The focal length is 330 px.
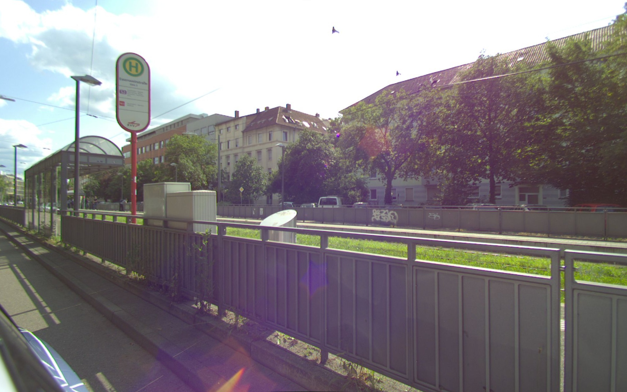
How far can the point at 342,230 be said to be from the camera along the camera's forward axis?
44.5 ft

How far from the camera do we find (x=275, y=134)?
59.7 meters

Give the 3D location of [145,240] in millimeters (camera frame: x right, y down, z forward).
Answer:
(-2339, 640, 4676)

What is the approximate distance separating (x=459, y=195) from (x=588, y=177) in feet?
25.0

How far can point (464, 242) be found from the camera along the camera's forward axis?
33.6 ft

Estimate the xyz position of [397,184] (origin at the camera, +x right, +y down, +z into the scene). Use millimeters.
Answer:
(11662, -1296, 42520)

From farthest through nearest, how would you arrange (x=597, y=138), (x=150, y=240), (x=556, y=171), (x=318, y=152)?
(x=318, y=152) → (x=556, y=171) → (x=597, y=138) → (x=150, y=240)

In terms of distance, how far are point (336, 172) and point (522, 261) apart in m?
28.5

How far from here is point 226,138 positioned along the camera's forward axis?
231 ft

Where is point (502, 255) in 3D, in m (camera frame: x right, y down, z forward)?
(5.08, 1.55, 8.54)

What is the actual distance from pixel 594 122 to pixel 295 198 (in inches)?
1066

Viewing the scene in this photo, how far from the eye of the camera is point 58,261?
7365 millimetres

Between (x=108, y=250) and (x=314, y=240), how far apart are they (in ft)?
23.6

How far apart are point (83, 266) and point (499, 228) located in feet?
41.1

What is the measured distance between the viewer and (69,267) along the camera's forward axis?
6719 millimetres

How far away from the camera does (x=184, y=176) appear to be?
45.5 metres

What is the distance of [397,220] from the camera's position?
1456 centimetres

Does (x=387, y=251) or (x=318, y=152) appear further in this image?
(x=318, y=152)

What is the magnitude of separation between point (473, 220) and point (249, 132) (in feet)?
188

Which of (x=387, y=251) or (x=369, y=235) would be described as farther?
(x=369, y=235)

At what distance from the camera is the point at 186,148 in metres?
51.8

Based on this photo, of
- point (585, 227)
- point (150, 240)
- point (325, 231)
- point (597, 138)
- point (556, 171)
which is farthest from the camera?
point (556, 171)

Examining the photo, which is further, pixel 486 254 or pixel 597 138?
pixel 597 138
